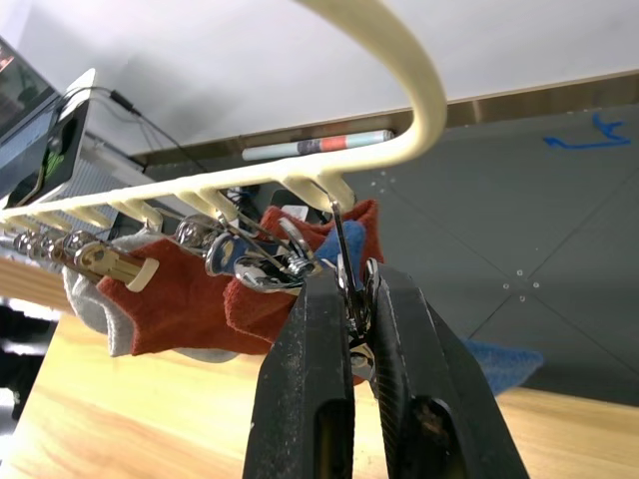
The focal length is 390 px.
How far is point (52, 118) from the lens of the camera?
1.052 metres

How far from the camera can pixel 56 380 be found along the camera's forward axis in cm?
56.7

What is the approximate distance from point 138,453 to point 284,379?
0.489 m

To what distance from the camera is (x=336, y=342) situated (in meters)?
0.068

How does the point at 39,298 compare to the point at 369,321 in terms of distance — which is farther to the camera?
the point at 39,298

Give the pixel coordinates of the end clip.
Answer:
(345, 274)

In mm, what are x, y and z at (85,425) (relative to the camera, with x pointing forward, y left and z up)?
(505, 307, -246)

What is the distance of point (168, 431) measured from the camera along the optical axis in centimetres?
43.5

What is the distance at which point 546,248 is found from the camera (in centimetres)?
89.0

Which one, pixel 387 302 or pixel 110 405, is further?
pixel 110 405

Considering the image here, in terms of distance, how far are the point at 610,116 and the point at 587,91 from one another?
0.089m

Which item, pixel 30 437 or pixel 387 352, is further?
pixel 30 437

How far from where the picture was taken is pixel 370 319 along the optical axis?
0.088 metres

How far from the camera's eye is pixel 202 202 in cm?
11.9

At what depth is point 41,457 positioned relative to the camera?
520mm

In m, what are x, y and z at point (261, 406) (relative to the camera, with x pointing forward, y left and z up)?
(0.061, 0.009, -0.027)

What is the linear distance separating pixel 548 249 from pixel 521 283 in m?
0.100

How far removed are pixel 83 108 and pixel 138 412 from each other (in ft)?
2.725
